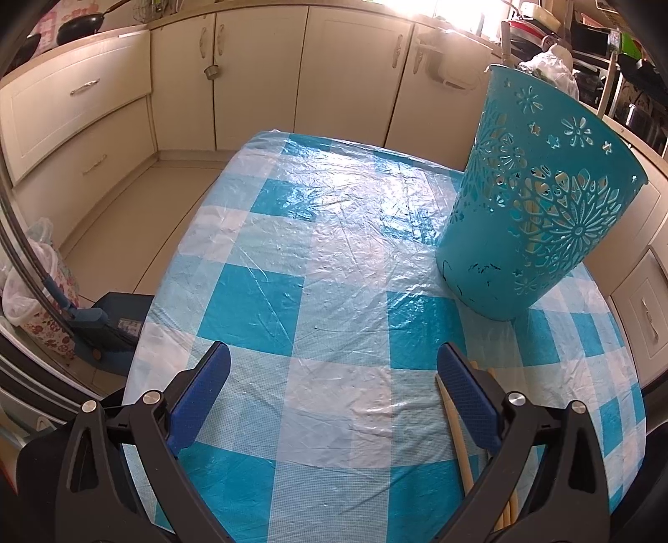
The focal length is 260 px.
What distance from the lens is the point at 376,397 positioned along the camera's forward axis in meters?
0.122

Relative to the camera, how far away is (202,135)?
938 millimetres

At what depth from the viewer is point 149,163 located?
97.5 cm

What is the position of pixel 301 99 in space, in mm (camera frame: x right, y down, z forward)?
(-117, -650, 811)

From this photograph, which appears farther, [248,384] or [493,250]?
[493,250]

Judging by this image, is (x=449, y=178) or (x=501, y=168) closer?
(x=501, y=168)

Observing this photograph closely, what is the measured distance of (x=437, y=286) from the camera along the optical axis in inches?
7.10

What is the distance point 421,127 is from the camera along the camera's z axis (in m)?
0.833

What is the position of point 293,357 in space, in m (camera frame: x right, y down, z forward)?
(-0.020, 0.046, 0.130)

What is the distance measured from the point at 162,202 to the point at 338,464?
3.498 feet

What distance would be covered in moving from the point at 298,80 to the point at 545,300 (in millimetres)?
982

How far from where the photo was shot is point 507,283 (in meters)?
0.139

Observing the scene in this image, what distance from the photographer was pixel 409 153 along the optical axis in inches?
36.49

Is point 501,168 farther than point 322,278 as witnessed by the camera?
No

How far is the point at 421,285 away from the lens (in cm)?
17.9

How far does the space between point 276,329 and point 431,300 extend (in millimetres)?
107

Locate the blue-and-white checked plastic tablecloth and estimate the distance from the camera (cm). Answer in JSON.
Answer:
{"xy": [291, 249], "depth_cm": 18.0}

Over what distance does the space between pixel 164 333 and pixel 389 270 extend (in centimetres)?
15.5
